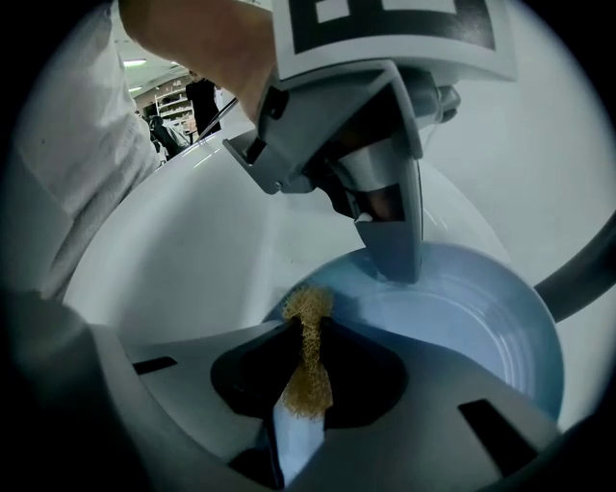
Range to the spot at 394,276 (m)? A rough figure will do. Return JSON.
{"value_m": 0.12}
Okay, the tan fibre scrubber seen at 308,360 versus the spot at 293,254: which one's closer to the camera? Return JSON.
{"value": "tan fibre scrubber seen at 308,360"}
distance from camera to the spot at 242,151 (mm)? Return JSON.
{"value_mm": 103}
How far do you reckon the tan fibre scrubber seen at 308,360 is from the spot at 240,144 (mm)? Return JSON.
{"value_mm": 173}
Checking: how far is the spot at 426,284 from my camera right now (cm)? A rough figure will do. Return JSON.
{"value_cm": 10}
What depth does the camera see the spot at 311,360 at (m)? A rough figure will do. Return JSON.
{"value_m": 0.08}
